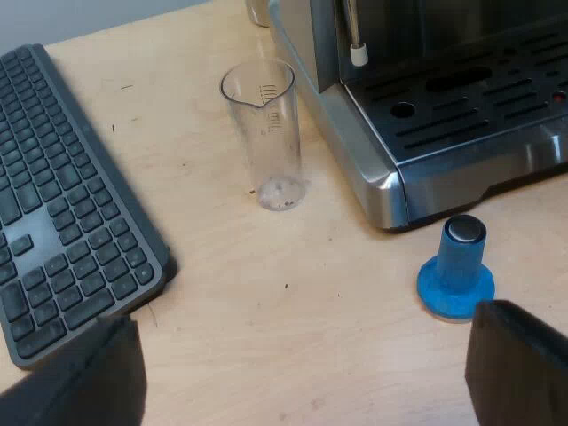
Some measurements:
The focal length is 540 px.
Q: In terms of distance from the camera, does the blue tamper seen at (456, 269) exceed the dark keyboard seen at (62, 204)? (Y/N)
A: N
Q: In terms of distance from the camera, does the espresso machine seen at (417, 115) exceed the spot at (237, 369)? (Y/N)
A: Y
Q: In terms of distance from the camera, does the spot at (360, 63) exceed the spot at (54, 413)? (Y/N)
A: Y
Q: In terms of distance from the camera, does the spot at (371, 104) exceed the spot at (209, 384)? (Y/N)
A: Y
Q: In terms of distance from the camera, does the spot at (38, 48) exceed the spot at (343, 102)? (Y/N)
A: Y
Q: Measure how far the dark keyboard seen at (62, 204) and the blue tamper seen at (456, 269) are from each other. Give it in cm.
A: 32.6 centimeters
